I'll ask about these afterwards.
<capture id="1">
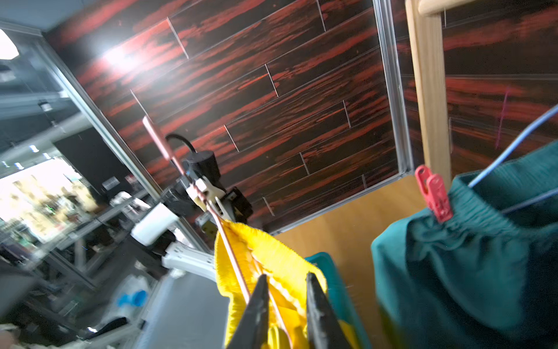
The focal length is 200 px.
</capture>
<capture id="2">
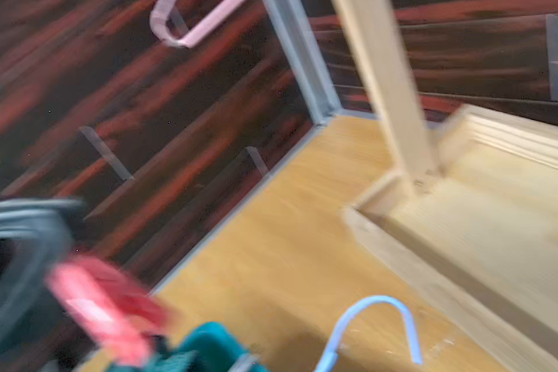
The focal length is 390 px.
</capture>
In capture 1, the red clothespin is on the right.
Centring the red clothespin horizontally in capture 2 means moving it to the right.
